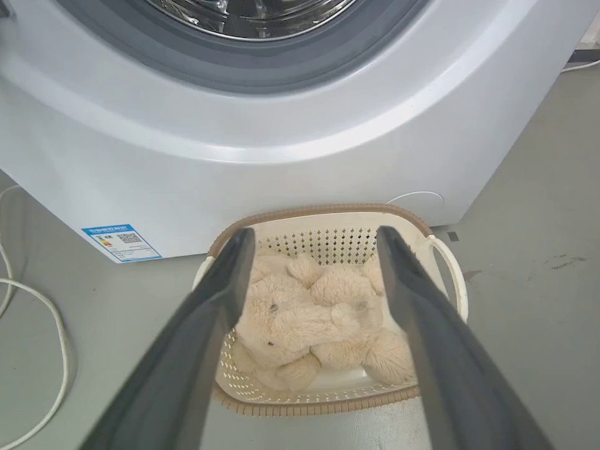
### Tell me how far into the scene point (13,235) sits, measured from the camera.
62.9 centimetres

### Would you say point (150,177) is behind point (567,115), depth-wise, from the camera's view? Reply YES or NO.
NO

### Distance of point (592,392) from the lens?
39.9 centimetres

